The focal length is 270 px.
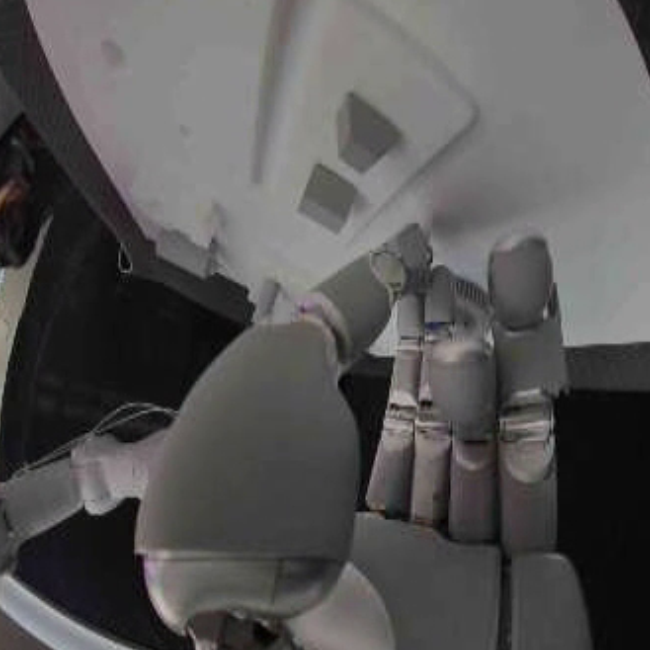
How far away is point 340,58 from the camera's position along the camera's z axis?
67 mm

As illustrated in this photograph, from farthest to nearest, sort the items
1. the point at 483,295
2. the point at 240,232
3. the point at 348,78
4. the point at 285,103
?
the point at 240,232 > the point at 483,295 > the point at 285,103 > the point at 348,78

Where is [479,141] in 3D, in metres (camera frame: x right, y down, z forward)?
(0.050, -0.052, 0.076)

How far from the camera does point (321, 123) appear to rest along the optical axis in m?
0.093

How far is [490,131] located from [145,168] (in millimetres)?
202

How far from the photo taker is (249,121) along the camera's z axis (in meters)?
0.108

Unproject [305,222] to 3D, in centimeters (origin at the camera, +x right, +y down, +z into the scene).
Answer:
(-1.3, -5.0, 16.4)

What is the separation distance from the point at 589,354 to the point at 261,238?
0.266 metres

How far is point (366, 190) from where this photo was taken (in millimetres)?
114

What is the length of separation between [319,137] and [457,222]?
0.066 m

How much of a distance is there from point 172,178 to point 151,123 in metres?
0.046

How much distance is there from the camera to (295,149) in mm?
112

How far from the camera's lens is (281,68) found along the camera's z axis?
79mm

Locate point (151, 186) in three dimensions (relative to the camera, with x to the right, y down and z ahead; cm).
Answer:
(-13.2, -8.6, 17.8)

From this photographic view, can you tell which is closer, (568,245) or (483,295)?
(568,245)

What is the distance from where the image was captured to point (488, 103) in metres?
0.064

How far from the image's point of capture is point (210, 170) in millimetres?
150

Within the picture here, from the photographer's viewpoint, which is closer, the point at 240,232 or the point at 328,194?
the point at 328,194

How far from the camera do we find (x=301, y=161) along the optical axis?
11.7 cm

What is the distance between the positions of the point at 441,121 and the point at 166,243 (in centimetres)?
25.2

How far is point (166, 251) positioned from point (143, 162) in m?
0.098

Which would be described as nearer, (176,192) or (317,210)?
(317,210)

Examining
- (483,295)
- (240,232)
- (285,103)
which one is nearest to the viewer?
(285,103)
